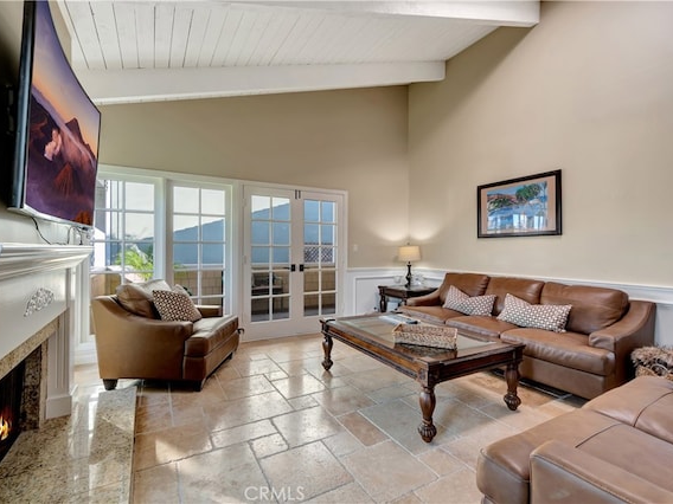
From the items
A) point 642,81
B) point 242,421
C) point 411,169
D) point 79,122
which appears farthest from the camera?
point 411,169

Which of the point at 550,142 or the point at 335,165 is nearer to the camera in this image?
the point at 550,142

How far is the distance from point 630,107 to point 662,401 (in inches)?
104

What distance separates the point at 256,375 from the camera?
121 inches

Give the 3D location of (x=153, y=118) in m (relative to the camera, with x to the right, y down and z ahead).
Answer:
(-1.98, -1.44, 3.66)

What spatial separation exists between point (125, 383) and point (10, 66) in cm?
245

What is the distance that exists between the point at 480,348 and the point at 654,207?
2.03 meters

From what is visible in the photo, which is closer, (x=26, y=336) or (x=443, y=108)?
(x=26, y=336)

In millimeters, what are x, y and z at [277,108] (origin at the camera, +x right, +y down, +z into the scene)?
(-766, -1881, 4423)

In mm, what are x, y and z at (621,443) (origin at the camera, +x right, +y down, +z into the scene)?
(1086, 729, 1295)

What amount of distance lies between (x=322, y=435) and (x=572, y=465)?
4.86 feet

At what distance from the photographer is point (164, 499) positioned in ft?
5.13

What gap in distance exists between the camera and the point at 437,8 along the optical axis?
291 centimetres

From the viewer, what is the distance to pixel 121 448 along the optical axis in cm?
180

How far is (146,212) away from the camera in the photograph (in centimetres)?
372

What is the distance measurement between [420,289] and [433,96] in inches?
112

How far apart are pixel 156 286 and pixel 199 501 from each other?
2158 mm

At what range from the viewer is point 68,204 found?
179 centimetres

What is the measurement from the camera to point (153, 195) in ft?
12.4

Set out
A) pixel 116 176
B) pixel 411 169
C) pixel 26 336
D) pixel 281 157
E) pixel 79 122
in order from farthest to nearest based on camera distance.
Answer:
pixel 411 169 → pixel 281 157 → pixel 116 176 → pixel 79 122 → pixel 26 336

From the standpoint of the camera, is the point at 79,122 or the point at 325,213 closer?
the point at 79,122

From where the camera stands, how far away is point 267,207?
4.39m

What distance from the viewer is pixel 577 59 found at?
11.0ft
